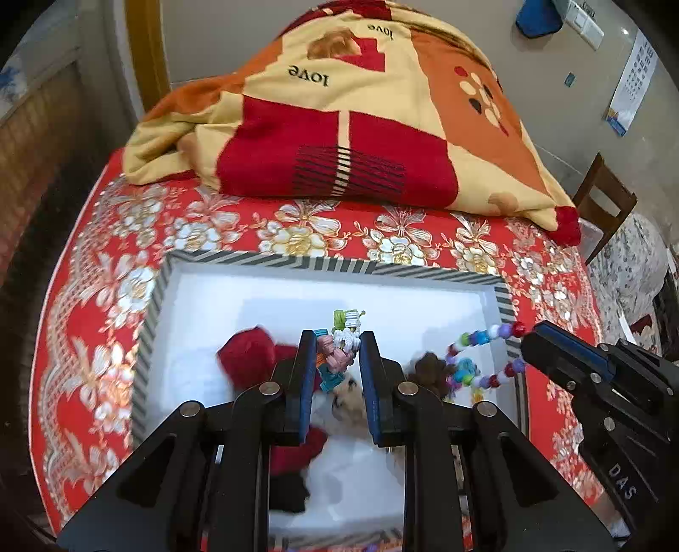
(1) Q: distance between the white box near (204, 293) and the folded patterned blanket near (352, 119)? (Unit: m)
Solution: Approximately 0.251 metres.
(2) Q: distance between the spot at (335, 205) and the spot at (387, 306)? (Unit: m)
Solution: Approximately 0.128 metres.
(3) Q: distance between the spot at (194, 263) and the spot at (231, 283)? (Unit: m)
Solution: Approximately 0.038 metres.
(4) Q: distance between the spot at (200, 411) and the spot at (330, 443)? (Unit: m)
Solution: Approximately 0.146 metres.
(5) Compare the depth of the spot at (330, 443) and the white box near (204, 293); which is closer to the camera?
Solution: The spot at (330, 443).
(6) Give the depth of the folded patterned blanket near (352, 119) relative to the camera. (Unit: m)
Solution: Approximately 0.271 metres.
